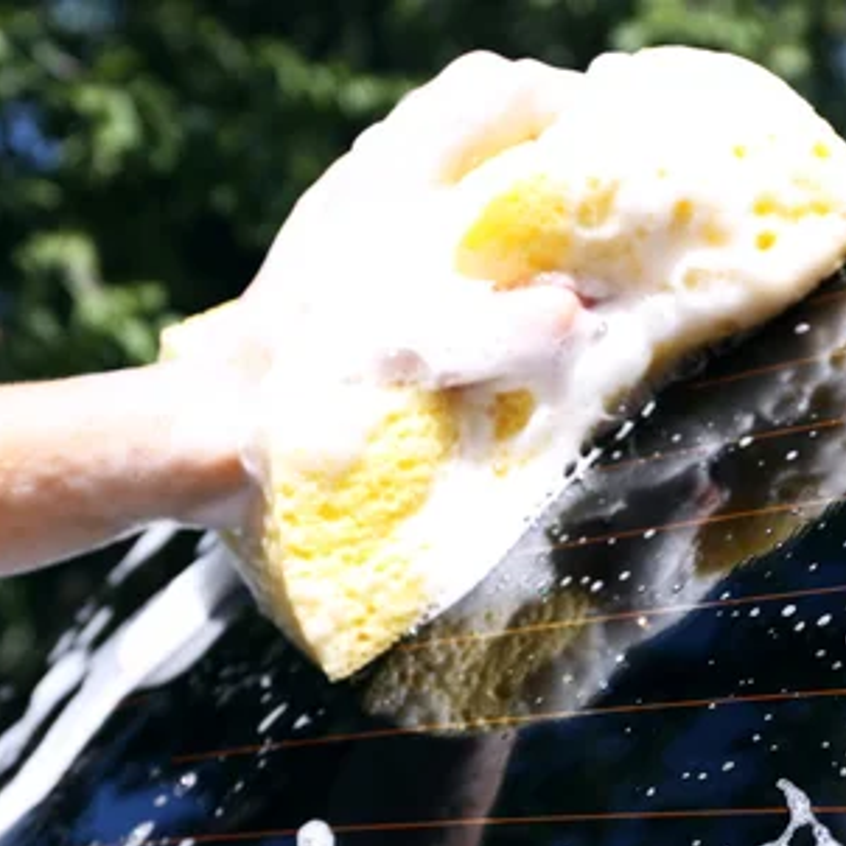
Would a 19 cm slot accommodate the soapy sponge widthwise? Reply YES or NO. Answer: YES
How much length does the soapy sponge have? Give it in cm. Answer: About 20.0 cm
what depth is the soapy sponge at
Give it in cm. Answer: About 67.3 cm
